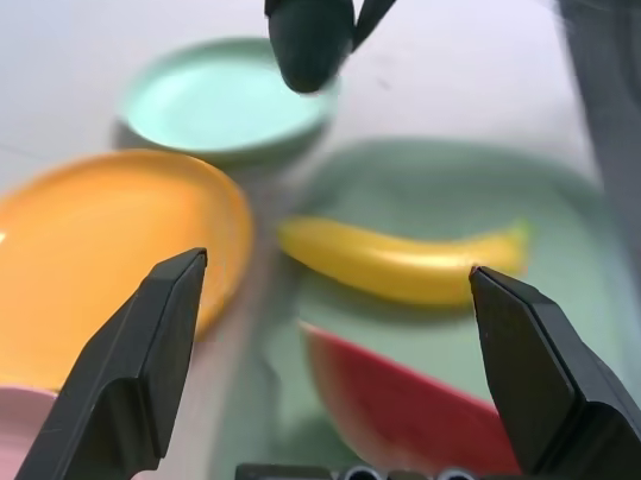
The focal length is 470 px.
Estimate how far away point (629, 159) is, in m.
1.612
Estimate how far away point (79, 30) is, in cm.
60.5
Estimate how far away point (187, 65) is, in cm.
49.5
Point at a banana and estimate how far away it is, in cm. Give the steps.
Pixel: (398, 270)
Edge pixels: (294, 258), (525, 265)
Size in pixels = sqrt((525 - 294)^2 + (265 - 258)^2) = 231 px
Physical size: about 14.2 cm
Distance = focal length * physical size / size in pixels = 470 * 14.2 / 231 = 28.9 cm
